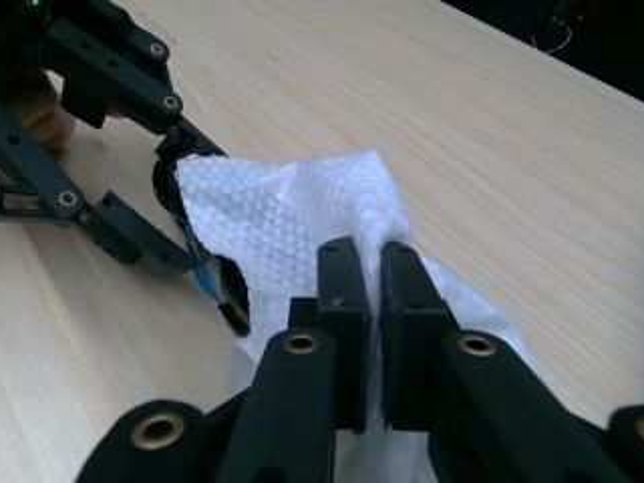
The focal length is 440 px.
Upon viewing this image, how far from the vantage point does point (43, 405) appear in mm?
150

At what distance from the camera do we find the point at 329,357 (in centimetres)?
6.4

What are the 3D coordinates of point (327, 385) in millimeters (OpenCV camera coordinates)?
(1, 19, 59)

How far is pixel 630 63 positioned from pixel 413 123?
1373 mm

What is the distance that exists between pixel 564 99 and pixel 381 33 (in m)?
0.167

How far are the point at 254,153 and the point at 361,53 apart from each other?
0.546 feet

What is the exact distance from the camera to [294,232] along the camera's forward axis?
0.352ft

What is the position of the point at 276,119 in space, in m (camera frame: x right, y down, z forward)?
(-0.029, -0.079, 0.283)

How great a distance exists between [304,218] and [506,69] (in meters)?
0.355

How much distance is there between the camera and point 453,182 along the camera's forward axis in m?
0.266

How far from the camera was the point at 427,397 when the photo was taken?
7.5 cm

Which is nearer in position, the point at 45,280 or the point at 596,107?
the point at 45,280

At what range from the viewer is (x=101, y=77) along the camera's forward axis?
0.157 meters

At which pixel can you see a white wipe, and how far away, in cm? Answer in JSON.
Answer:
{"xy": [296, 216], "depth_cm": 10.8}

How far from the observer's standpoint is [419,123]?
0.304m

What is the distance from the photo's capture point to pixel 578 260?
236mm

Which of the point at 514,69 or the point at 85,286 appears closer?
the point at 85,286
